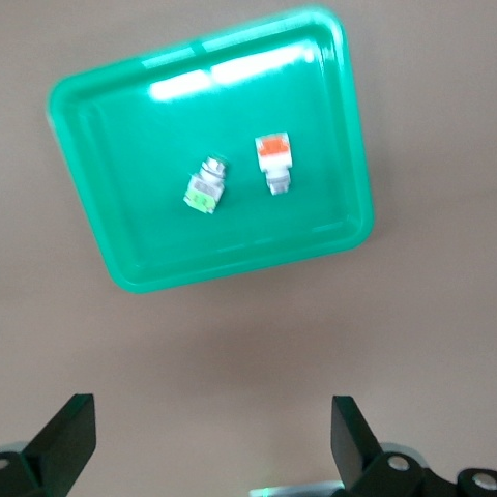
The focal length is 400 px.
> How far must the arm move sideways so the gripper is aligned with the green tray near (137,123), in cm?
left: 11.2
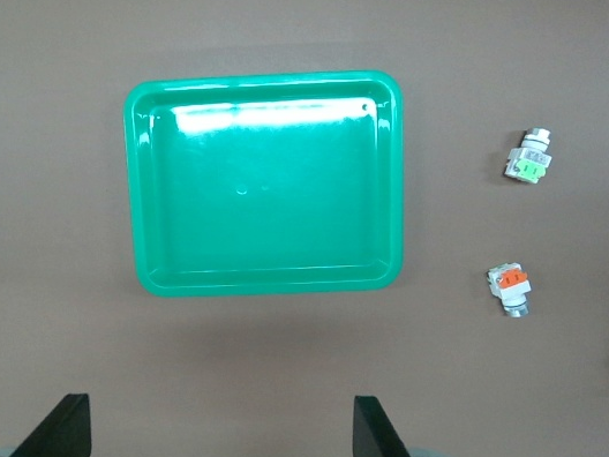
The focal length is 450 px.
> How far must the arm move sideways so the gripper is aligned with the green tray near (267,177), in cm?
right: 2.9
